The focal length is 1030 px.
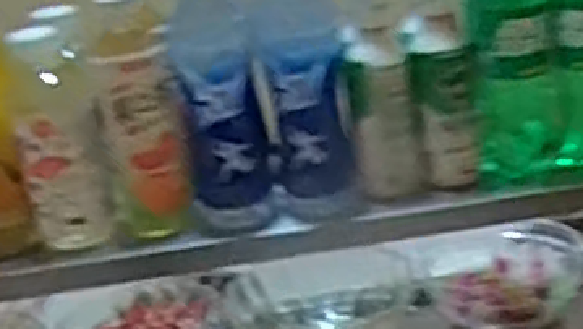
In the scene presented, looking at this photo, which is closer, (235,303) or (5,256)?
(5,256)

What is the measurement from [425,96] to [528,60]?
0.10 m

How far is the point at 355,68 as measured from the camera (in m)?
0.88

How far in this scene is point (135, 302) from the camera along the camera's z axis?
4.432 ft

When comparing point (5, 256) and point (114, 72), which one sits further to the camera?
point (5, 256)

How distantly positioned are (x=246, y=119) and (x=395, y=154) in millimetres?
137

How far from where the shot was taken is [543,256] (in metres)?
1.19

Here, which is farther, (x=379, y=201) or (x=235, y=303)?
(x=235, y=303)

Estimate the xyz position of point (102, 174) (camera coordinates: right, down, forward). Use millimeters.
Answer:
(-174, 9, 969)

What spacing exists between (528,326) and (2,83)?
634mm

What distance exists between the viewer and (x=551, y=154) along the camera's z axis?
92.7 centimetres

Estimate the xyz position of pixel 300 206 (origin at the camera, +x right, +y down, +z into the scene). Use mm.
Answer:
(8, 39, 941)

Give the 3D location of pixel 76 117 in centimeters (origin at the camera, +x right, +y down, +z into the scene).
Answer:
(-18.9, -4.1, 92.9)

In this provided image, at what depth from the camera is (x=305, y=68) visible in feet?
2.87

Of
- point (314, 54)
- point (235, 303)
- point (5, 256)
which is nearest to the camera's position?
point (314, 54)

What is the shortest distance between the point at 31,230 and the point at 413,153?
369 mm

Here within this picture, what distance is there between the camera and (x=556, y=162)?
91.9cm

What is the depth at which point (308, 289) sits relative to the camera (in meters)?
1.35

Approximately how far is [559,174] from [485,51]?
139 millimetres

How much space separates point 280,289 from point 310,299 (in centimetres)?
5.2

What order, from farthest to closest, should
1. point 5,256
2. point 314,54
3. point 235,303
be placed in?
1. point 235,303
2. point 5,256
3. point 314,54

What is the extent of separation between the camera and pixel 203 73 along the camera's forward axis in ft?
2.95

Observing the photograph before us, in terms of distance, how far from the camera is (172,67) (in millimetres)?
925
